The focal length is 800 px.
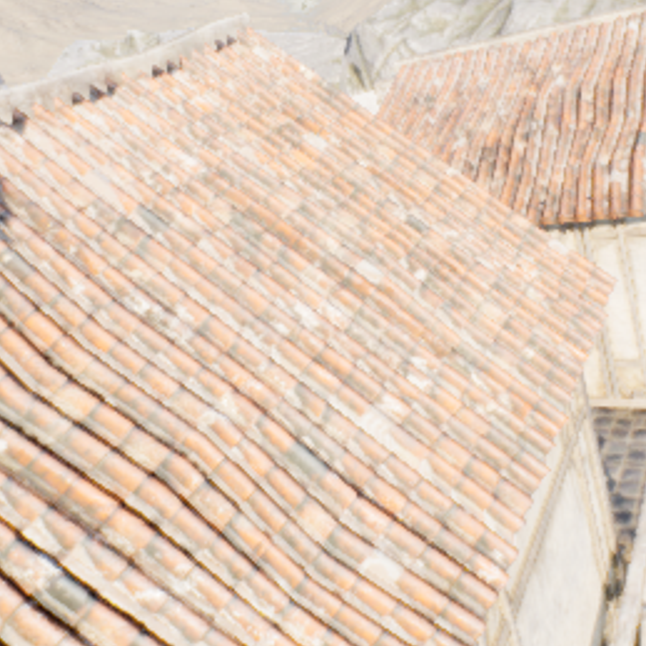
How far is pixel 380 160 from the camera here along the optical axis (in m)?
6.93

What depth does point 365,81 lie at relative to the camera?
74.6 ft

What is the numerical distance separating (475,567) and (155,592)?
1797 mm

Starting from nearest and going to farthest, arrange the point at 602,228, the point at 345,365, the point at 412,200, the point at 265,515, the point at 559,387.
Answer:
the point at 265,515 < the point at 345,365 < the point at 559,387 < the point at 412,200 < the point at 602,228

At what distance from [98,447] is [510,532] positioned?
7.82 ft

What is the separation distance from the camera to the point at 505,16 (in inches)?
777

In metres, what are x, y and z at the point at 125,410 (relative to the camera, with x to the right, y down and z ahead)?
(-1.02, 0.43, 4.22)

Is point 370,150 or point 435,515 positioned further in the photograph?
point 370,150

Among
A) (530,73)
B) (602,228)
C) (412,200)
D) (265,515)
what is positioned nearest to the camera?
(265,515)

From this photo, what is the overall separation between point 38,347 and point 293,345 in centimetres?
149

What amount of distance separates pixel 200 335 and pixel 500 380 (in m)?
2.19

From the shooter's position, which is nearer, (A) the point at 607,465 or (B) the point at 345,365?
(B) the point at 345,365

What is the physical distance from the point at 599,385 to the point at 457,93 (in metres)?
4.53

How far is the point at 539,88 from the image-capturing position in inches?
416

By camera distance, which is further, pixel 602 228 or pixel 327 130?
pixel 602 228

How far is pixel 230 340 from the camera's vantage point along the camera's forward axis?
4.81m

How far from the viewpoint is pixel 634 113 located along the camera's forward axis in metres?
9.29

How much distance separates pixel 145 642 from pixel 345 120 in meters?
4.91

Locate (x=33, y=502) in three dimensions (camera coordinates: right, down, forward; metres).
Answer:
(-1.29, 0.78, 3.64)

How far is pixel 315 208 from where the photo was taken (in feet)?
19.7

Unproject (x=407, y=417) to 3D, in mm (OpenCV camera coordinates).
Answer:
(521, 553, 4971)

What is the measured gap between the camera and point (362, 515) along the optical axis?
4.36 metres

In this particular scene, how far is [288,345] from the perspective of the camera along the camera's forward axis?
4.92m
